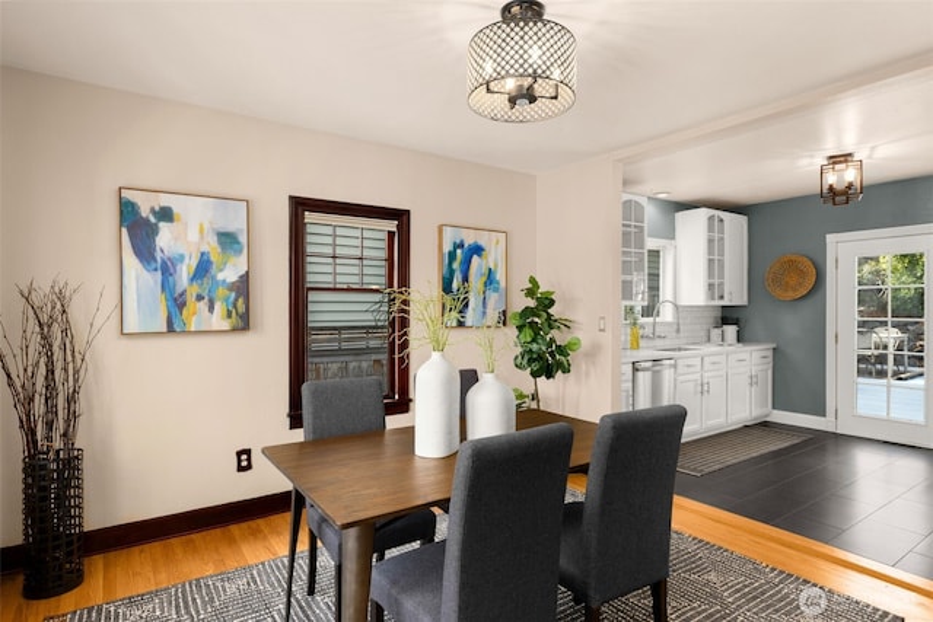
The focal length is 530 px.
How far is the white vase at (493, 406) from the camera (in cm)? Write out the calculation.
Endpoints: (489, 372), (489, 437)
True size ≈ 25.3 cm
Size in pixels = 437 − 372 = 65 px
Distance = focal length × true size ÷ size in pixels = 530 × 25.3 ÷ 65 = 206.3 cm
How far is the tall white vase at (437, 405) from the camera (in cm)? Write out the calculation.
Endpoints: (437, 351), (436, 458)
True size ≈ 40.6 cm
Size in pixels = √((437 − 436)² + (458 − 351)²) = 107 px
Distance = focal length × true size ÷ size in pixels = 530 × 40.6 ÷ 107 = 201.1 cm
